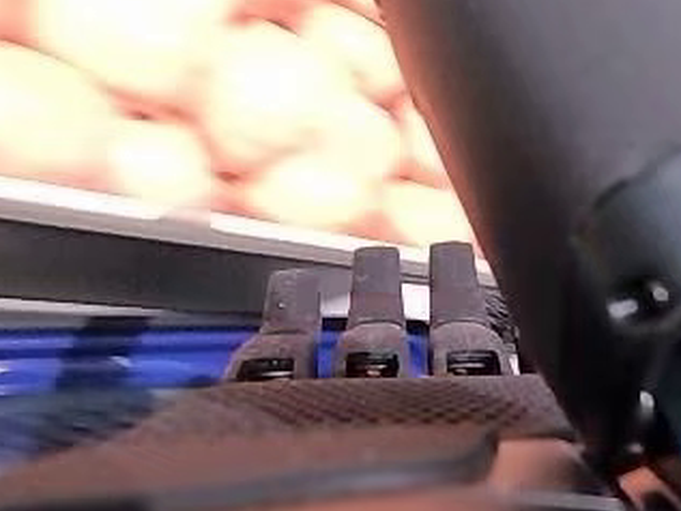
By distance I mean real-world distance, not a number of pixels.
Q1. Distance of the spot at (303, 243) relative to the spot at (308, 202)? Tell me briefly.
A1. ~32 millimeters

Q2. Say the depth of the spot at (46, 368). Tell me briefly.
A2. Roughly 259 millimeters.

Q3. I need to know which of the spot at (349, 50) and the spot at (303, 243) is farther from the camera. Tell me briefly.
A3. The more distant is the spot at (349, 50).

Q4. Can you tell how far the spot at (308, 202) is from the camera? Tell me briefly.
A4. 248 millimeters from the camera.

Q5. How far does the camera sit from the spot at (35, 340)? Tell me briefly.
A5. 255 millimeters or so.

